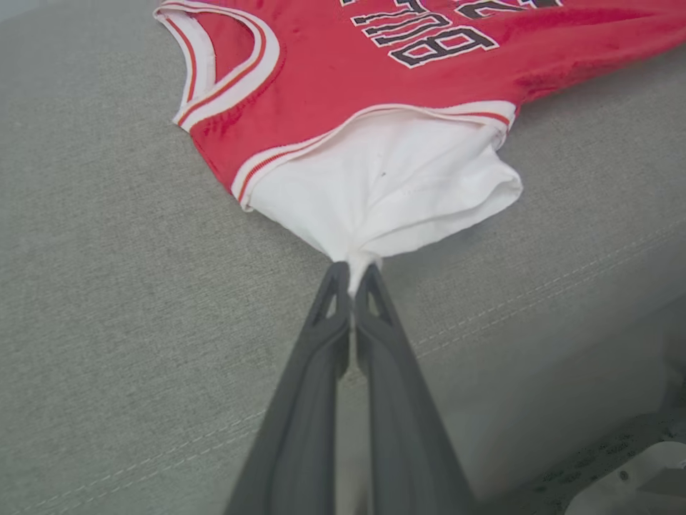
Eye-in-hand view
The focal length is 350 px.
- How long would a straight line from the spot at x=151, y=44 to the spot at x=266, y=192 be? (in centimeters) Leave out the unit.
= 21.2
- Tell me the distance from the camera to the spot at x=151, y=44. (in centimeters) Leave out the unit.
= 28.2
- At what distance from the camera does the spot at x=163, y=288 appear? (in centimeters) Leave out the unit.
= 19.5
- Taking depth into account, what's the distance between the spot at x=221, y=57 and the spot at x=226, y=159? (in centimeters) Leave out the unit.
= 10.6
